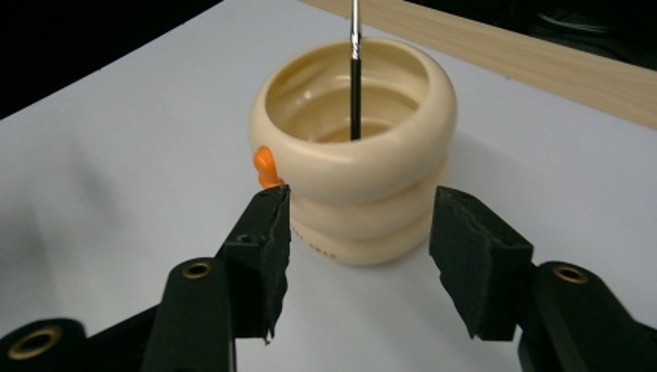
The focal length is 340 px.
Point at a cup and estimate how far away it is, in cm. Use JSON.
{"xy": [363, 182], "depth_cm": 14.0}
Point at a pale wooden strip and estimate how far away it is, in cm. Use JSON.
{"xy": [608, 84], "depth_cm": 26.5}
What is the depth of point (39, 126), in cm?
38.4
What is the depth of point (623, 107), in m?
0.25
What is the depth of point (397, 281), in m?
0.20
